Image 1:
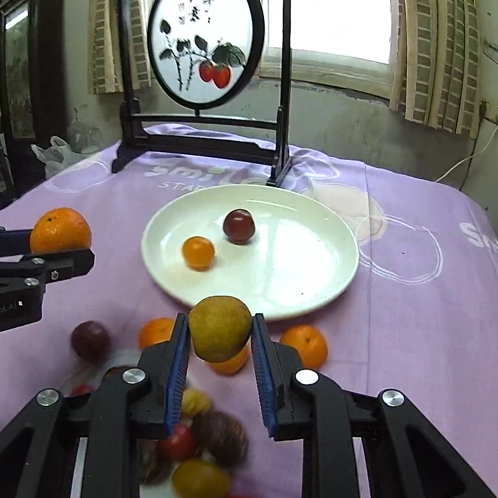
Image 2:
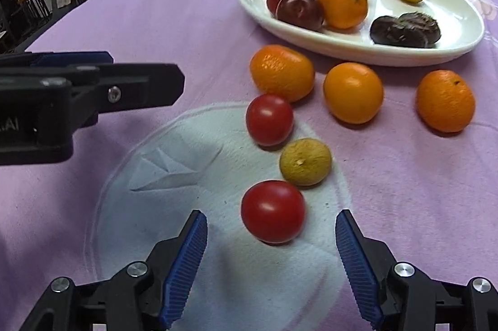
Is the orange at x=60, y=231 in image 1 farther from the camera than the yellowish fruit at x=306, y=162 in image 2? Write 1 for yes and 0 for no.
1
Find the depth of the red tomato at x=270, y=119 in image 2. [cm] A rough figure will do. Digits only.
16
